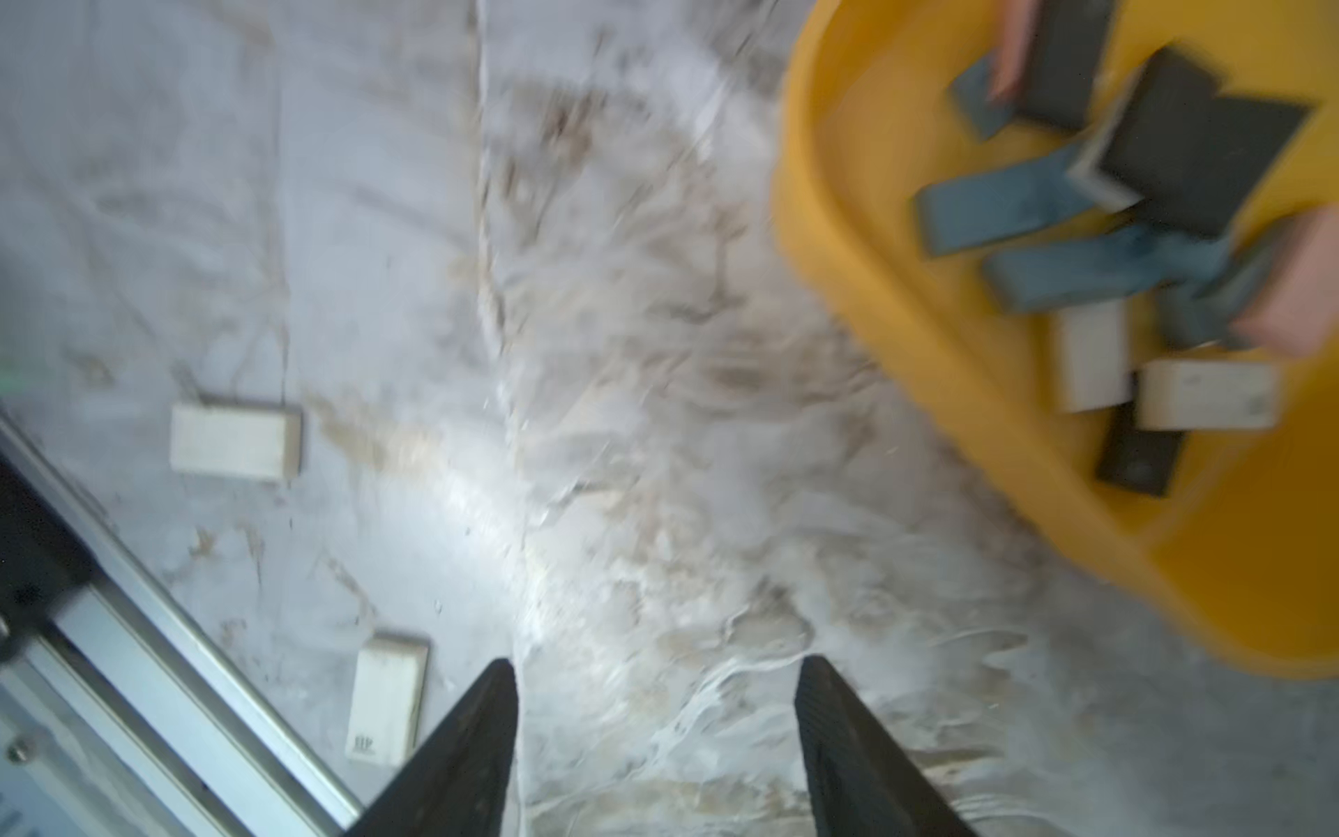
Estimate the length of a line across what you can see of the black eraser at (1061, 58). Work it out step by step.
Physical size ≈ 2.3 cm
Opposite edges: (1029, 50), (1098, 67)
Size in the image = sqrt((1098 - 1029)^2 + (67 - 50)^2) = 71 px
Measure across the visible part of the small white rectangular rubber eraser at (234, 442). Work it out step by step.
Physical size ≈ 2.6 cm
Opposite edges: (233, 476), (237, 406)
Size in the image = sqrt((237 - 233)^2 + (476 - 406)^2) = 70 px
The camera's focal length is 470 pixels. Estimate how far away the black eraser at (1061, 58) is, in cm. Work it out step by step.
Depth = focal length * physical size / size in the image = 470 * 2.3 / 71 = 15.2 cm
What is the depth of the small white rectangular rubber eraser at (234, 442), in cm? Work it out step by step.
Depth = focal length * physical size / size in the image = 470 * 2.6 / 70 = 17.5 cm
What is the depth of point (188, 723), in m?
0.199
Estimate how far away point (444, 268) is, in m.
0.192
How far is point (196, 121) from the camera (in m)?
0.187
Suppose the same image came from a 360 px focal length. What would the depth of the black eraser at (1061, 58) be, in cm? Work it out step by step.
Depth = focal length * physical size / size in the image = 360 * 2.3 / 71 = 11.7 cm
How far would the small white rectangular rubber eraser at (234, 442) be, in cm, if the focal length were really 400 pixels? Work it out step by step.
Depth = focal length * physical size / size in the image = 400 * 2.6 / 70 = 14.9 cm
